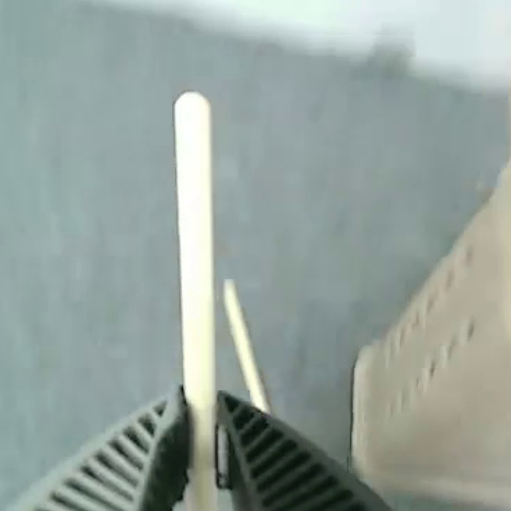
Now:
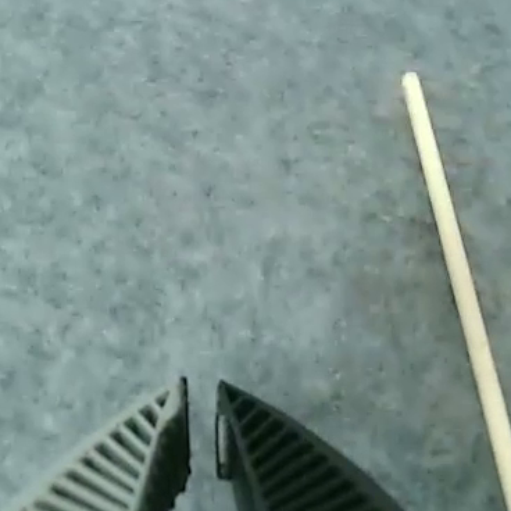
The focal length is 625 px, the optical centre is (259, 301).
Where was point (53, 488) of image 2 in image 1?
on the gripper
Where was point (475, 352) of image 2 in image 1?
hidden
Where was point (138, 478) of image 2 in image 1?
on the gripper
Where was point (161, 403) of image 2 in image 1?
on the gripper
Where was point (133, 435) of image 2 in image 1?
on the gripper
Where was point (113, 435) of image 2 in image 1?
on the gripper
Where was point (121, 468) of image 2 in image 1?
on the gripper
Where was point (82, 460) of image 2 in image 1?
on the gripper
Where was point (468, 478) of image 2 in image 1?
out of view
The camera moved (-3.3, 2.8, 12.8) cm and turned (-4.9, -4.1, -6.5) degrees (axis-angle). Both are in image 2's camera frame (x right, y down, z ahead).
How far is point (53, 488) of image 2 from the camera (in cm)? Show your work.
In image 1: it moves with the camera, so can't triangulate
Depth by eye: about 9.4 cm
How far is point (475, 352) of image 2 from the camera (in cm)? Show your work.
In image 1: hidden, so can't triangulate
Depth by eye: about 17.7 cm
